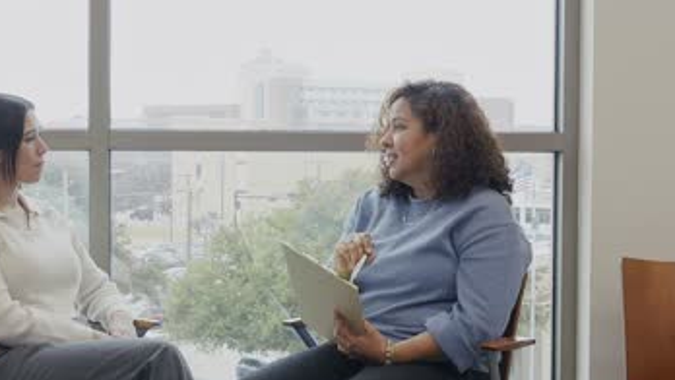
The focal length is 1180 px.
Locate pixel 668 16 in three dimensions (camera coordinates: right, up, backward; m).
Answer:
(0.98, 0.52, -3.68)

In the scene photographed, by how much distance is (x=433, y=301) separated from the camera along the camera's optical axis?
3030mm

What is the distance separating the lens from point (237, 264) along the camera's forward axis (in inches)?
144

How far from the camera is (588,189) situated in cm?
368

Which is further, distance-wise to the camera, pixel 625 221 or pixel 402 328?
pixel 625 221

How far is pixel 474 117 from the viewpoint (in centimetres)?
309

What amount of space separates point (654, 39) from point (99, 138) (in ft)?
5.54

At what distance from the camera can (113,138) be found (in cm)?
354

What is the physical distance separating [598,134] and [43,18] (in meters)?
1.71

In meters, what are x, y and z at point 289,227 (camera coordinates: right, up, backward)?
(-0.15, -0.12, -3.70)

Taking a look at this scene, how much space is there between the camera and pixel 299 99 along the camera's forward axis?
3682mm

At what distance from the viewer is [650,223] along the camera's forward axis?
12.1 feet

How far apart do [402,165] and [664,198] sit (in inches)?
40.0

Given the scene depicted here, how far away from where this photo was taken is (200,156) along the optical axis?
362cm

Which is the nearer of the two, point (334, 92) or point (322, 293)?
point (322, 293)

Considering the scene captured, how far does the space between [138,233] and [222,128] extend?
0.41 m

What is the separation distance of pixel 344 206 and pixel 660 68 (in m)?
1.03

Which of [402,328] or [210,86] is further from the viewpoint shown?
[210,86]

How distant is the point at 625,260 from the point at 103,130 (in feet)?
5.12

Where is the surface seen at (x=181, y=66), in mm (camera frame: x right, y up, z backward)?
(-481, 380, -3625)

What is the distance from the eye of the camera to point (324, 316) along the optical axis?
296 cm
